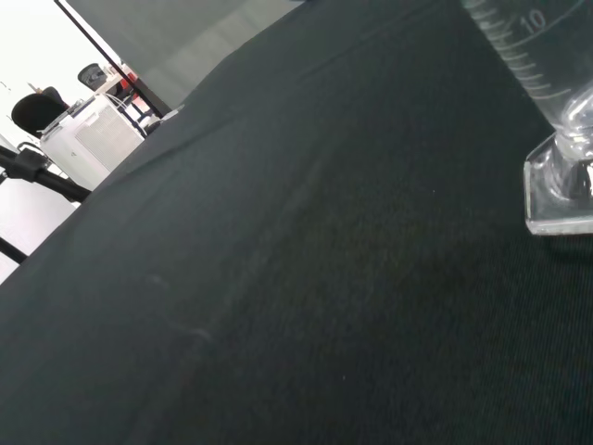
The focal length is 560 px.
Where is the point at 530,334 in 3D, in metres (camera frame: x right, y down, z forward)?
(0.050, 0.024, 0.124)

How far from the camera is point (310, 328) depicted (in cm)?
17.9

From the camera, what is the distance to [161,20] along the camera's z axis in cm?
208.8

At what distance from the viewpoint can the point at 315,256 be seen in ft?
0.700

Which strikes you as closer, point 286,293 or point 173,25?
point 286,293

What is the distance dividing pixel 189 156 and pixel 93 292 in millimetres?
173

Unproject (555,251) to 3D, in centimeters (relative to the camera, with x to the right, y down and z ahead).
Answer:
(6.2, 0.7, 13.8)

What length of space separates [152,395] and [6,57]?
23.366ft

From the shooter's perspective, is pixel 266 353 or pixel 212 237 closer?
pixel 266 353

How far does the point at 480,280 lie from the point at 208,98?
0.589m

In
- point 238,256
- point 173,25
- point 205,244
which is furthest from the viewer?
point 173,25

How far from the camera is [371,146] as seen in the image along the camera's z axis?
0.258 meters

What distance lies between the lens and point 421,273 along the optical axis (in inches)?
6.48

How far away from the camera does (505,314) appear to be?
133 millimetres

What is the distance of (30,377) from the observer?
12.61 inches

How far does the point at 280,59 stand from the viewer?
22.50 inches

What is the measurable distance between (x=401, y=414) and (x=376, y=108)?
19.2 cm

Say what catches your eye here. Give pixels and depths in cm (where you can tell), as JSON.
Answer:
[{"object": "cloth", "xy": [279, 279], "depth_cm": 21.8}, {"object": "cylinder", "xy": [547, 103]}]
